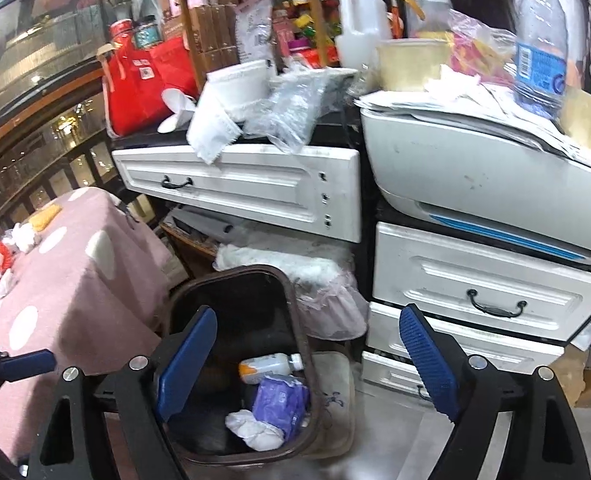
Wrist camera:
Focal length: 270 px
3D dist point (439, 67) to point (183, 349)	34.8 cm
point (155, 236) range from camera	47.4 cm
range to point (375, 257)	41.0 cm
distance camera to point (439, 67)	23.0 cm
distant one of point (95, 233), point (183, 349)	Point (95, 233)
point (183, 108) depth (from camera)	46.9 cm
